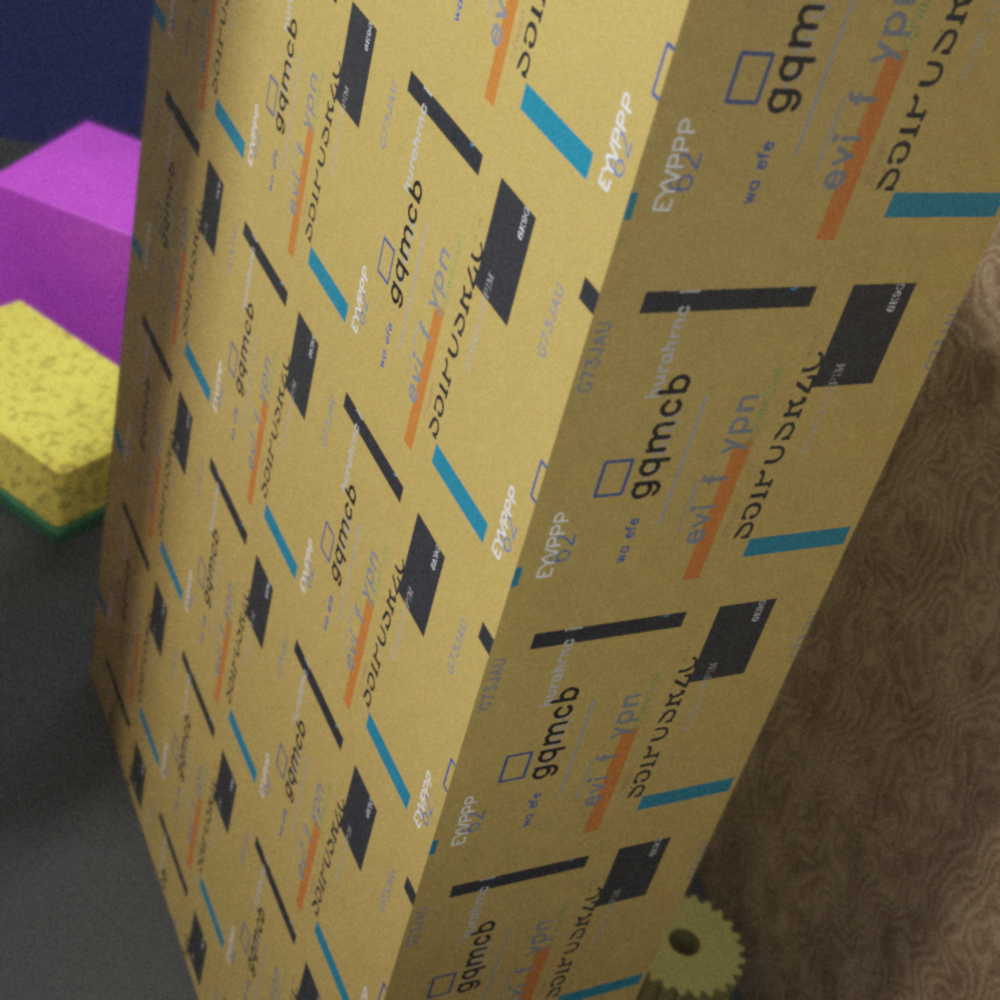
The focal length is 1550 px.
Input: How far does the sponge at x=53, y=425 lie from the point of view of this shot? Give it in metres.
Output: Approx. 0.501 metres.
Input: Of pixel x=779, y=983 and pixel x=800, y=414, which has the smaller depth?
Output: Pixel x=800, y=414.
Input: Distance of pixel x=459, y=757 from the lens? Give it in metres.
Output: Approx. 0.236 metres.
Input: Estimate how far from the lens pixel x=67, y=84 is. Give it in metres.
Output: Approx. 2.219 metres.
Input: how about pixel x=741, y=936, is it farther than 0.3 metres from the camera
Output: Yes.
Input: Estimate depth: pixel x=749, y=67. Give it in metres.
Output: Approx. 0.175 metres.
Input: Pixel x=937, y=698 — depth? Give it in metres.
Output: Approx. 0.342 metres.
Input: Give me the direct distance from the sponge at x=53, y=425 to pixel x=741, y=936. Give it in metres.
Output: Approx. 0.266 metres.
